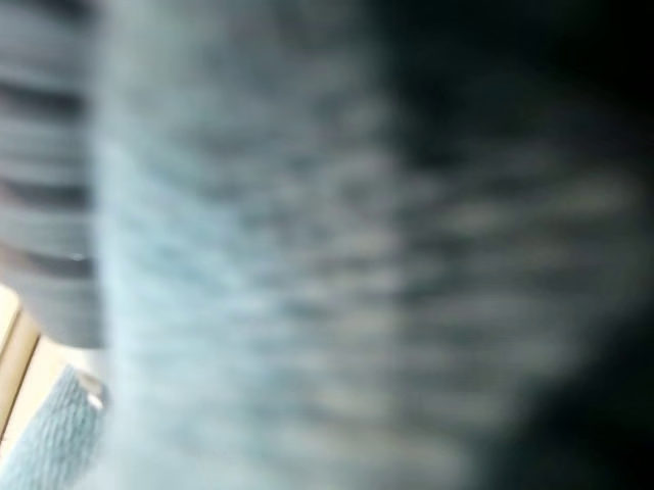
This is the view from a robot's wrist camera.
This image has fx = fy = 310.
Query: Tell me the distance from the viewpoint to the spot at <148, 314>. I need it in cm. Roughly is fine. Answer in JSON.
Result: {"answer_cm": 6}
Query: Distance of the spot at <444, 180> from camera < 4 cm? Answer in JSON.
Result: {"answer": false}
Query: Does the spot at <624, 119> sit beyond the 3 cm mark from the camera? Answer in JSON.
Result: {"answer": true}
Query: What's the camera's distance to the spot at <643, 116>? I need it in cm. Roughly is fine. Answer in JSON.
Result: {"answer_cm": 6}
